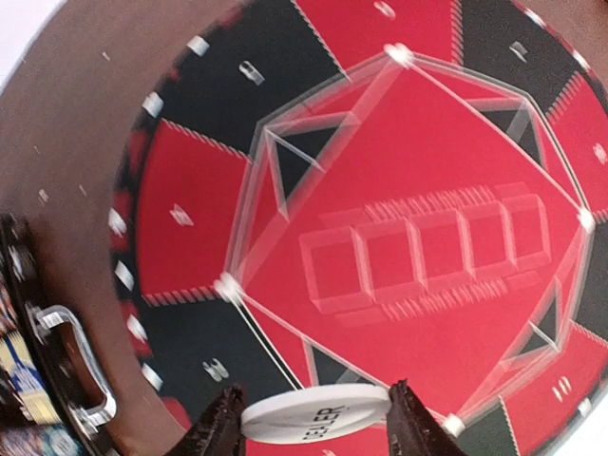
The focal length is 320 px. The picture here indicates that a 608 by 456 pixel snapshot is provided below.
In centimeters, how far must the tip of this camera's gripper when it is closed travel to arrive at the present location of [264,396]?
14.3

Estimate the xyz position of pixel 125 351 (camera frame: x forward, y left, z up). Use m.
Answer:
(0.221, 0.154, -0.093)

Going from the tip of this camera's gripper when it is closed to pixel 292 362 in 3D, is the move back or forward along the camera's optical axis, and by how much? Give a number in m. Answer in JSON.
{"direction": "forward", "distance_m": 0.120}

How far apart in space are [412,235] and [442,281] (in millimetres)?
39

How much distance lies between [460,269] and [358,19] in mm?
199

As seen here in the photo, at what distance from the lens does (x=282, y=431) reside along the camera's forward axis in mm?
86

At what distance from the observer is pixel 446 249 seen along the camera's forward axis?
20.6cm

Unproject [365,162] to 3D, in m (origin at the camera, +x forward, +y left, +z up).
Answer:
(0.206, -0.034, 0.049)

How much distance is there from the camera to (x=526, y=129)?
0.655 feet

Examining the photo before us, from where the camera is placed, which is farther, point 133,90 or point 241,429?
point 133,90

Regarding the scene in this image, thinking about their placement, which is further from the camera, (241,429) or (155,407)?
(155,407)

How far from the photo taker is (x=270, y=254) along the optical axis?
21.1cm

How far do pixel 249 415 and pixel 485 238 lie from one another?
7.67 inches

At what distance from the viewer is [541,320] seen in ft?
0.671

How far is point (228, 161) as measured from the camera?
20.9cm

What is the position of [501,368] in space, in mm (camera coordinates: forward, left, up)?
(207, -148, -103)

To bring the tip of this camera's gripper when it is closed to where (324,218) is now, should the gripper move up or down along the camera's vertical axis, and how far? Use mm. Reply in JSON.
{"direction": "up", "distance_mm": 64}

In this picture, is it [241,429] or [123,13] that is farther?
[123,13]

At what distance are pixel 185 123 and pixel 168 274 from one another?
109 millimetres

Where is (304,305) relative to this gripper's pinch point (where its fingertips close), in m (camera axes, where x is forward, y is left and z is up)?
(0.118, 0.007, 0.007)

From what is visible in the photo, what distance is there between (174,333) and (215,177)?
0.119 m

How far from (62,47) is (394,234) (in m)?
0.361

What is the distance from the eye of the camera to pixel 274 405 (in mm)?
74

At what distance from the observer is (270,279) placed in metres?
0.211

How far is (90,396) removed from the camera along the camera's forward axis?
224mm
